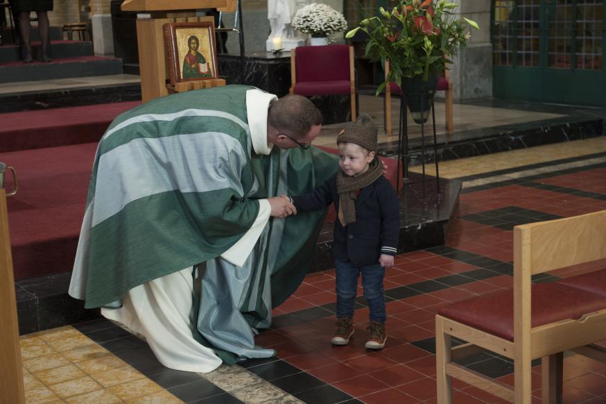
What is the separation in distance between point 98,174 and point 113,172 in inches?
3.7

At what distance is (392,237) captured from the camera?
12.8 feet

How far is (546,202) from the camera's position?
6820 millimetres

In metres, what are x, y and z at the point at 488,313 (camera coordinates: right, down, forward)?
(0.60, 0.36, 2.98)

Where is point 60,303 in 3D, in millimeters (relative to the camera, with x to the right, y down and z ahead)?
(-1186, 494, 4492)

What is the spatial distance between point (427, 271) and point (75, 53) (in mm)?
7670

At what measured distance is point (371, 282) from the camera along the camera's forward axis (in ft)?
13.1

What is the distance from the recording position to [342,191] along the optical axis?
3.95 m

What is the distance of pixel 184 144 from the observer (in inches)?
150

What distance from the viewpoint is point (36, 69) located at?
10.4 metres

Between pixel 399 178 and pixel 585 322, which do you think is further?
pixel 399 178

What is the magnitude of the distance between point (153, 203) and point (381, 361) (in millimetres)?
1177

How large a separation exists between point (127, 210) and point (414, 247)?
7.71ft

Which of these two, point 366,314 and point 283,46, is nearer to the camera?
point 366,314

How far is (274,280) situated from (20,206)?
6.99ft

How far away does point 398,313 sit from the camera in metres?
4.54

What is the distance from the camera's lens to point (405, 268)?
5.29 metres

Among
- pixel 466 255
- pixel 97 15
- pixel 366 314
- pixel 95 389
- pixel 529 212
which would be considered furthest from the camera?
pixel 97 15

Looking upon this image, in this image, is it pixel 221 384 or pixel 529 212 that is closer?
pixel 221 384

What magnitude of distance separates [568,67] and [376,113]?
252cm

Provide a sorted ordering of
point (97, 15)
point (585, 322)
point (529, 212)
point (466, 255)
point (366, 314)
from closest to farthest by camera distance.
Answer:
point (585, 322) < point (366, 314) < point (466, 255) < point (529, 212) < point (97, 15)

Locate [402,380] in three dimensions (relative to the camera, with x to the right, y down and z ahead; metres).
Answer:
(0.41, 0.72, 3.74)

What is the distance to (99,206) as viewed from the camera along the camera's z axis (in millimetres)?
3865
